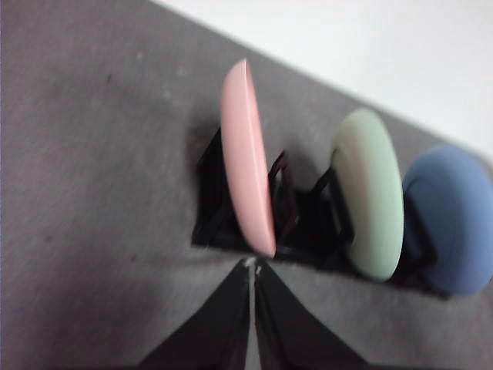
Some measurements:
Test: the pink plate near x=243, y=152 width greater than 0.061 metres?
No
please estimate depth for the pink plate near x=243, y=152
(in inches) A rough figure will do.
Around 11 inches
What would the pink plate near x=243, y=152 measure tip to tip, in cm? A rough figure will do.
Around 16 centimetres
